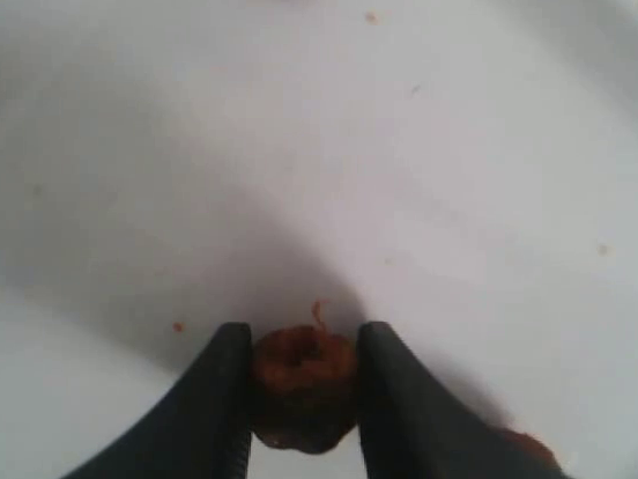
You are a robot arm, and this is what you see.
**What depth would a depth sensor at the camera report for the point at (473, 375)? Tell me briefly.**
Depth: 0.130 meters.

**How far back from the lens is the point at (550, 49)? Tell me briefly.**
0.118 meters or so.

**Estimate the camera's range to the point at (110, 271). Tell me briefly.**
The camera is 0.126 meters from the point at (110, 271).

**how far is it the point at (550, 49) to the point at (345, 30)
Tell me briefly.**
I get 0.042 meters.

